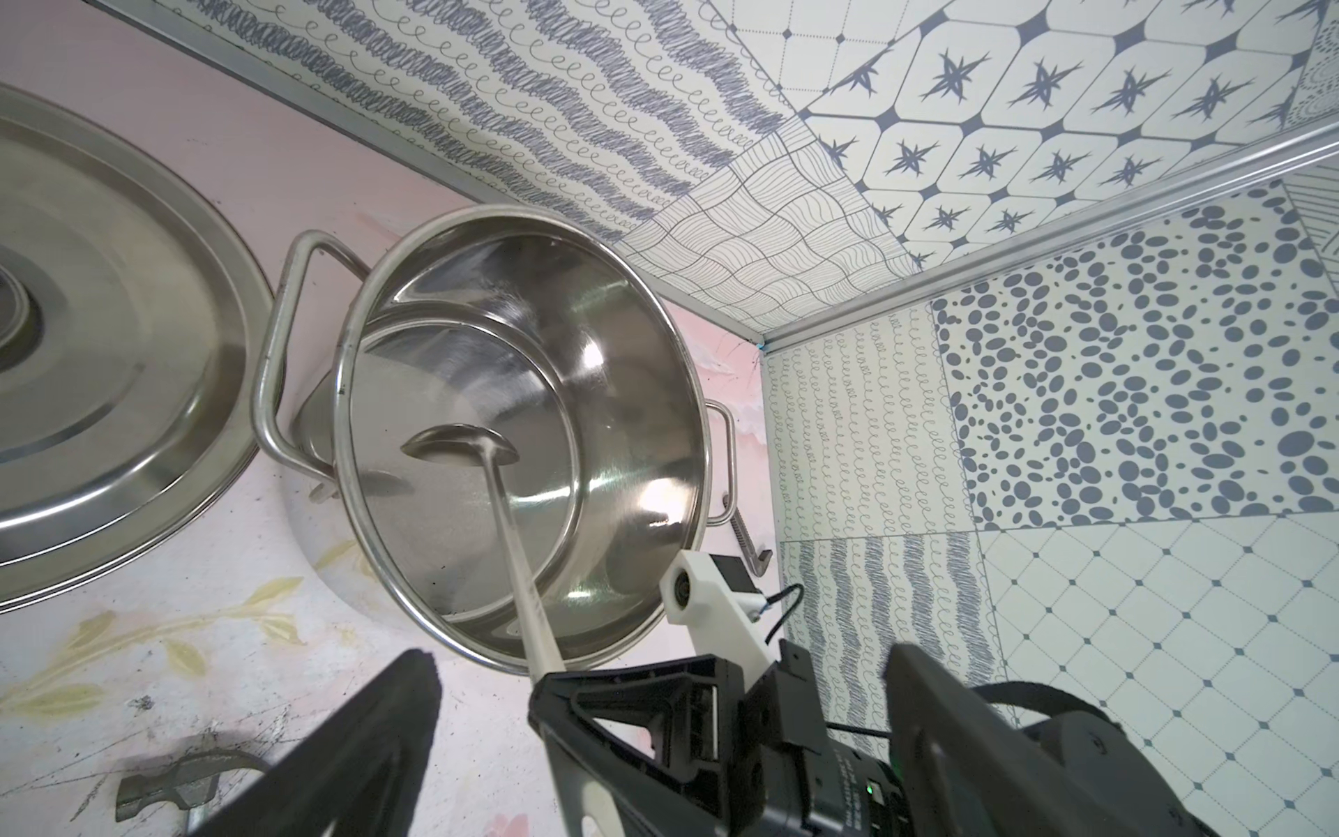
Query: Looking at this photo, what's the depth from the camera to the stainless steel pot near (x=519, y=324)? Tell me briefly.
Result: I'd estimate 16.9 inches.
